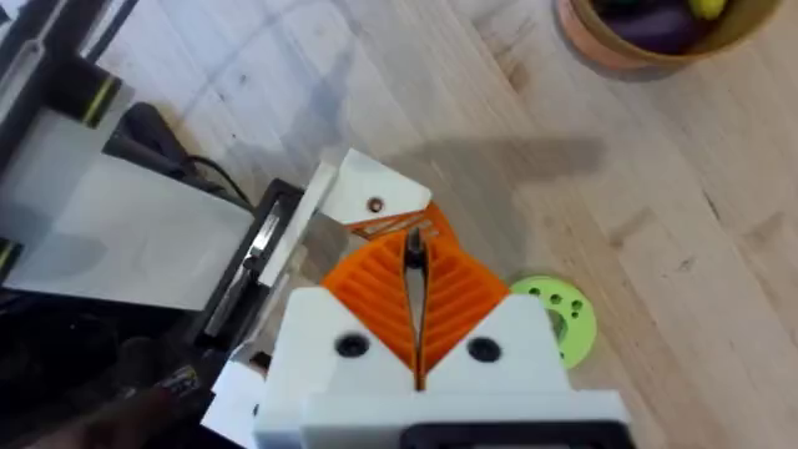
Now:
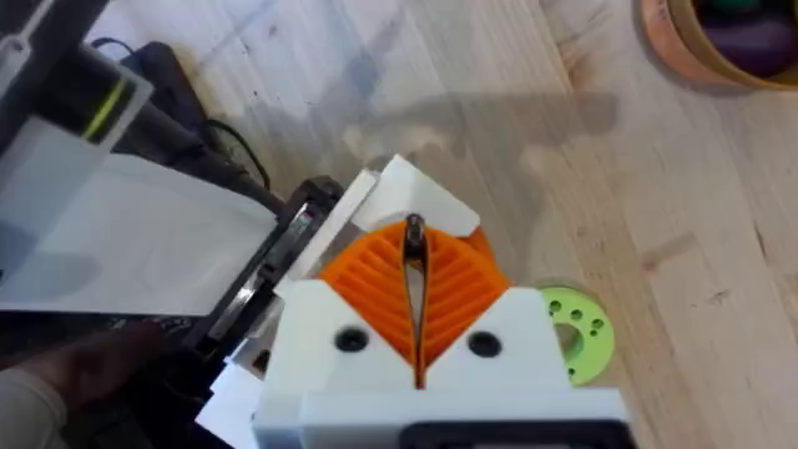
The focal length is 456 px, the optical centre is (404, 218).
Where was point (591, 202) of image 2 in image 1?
[551, 192]
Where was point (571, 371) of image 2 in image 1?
[562, 355]
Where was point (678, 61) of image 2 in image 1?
[598, 53]
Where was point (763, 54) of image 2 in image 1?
[669, 36]
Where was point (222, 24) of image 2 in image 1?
[198, 79]
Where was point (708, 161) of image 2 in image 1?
[649, 140]
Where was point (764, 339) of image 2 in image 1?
[737, 300]
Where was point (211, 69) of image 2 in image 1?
[191, 118]
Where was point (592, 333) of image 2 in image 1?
[574, 315]
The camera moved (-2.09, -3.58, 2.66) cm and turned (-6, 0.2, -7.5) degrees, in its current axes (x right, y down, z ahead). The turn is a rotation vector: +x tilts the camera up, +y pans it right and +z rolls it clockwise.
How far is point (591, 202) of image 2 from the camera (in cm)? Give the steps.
In image 1: (551, 192)
Lens distortion: small
Corrected for the turn = (551, 192) rotated by (6, -0.2, 7.5) degrees = (556, 163)
Disparity in y = 163 − 202 = -39 px
Pixels from centre = 163 − 218 = -55 px
Depth = (focal length × move down − pixels from centre × move ahead) ÷ disparity = (456 × (-3.58) − (-55) × 2.66) ÷ (-39) = (-1632.48 − (-146.3)) ÷ (-39) = -1486.18 ÷ (-39) = 38.1 cm
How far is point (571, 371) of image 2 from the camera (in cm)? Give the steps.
In image 1: (562, 355)
Lens distortion: small
Corrected for the turn = (562, 355) rotated by (6, -0.2, 7.5) degrees = (540, 323)
Disparity in y = 323 − 371 = -48 px
Pixels from centre = 323 − 218 = 105 px
Depth = (focal length × move down − pixels from centre × move ahead) ÷ disparity = (456 × (-3.58) − 105 × 2.66) ÷ (-48) = (-1632.48 − 279.3) ÷ (-48) = -1911.78 ÷ (-48) = 39.8 cm
